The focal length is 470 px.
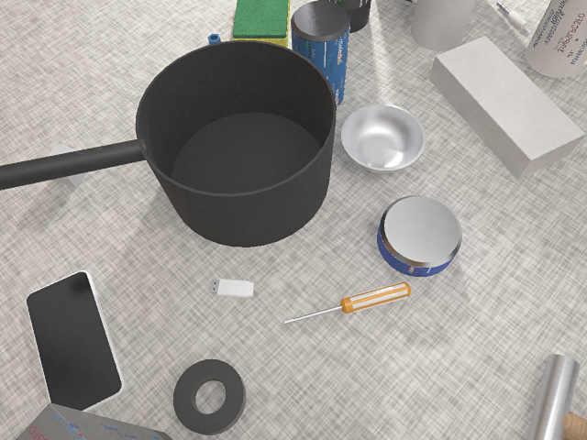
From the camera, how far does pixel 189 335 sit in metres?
0.478

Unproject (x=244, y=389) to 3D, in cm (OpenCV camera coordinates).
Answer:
(-4.6, 15.9, 44.1)

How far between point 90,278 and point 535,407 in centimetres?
45.7

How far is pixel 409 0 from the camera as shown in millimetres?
703

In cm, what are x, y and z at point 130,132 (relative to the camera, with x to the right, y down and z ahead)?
(-21.0, -11.3, 60.6)

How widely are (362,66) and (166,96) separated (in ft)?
0.914

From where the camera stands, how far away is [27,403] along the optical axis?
0.453 metres

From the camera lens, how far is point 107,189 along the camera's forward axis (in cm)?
56.6

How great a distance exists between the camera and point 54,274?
51.6 cm

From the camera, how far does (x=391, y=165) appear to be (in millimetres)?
563

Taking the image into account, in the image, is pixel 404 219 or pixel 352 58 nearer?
pixel 404 219

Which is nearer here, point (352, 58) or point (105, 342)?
point (105, 342)

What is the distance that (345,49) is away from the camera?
1.752ft

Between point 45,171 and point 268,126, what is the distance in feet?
0.880

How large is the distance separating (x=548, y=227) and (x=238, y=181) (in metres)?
0.355

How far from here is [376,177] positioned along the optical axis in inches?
22.07
